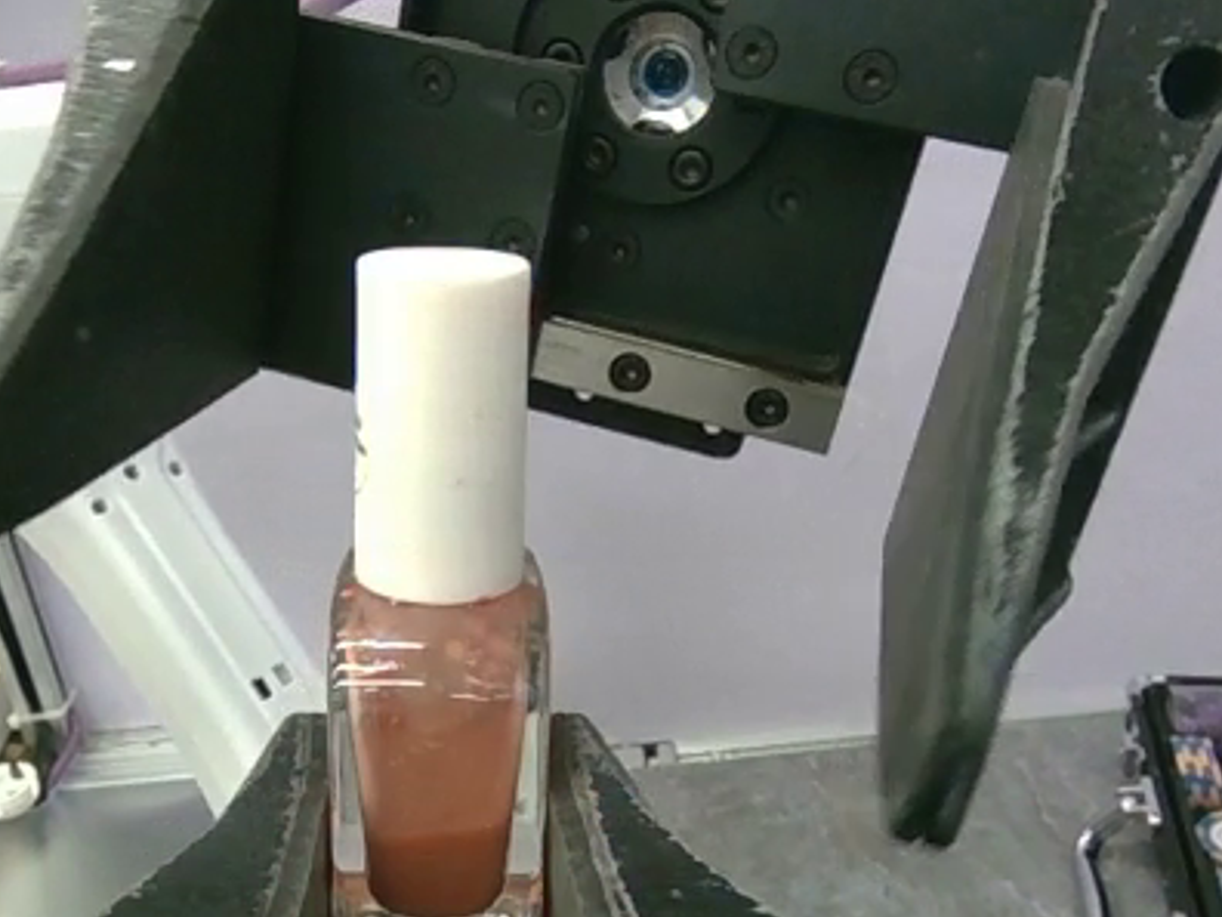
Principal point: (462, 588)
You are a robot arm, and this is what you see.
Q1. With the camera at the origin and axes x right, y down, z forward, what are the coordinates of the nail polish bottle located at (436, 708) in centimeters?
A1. (-0.2, 1.0, 11.6)

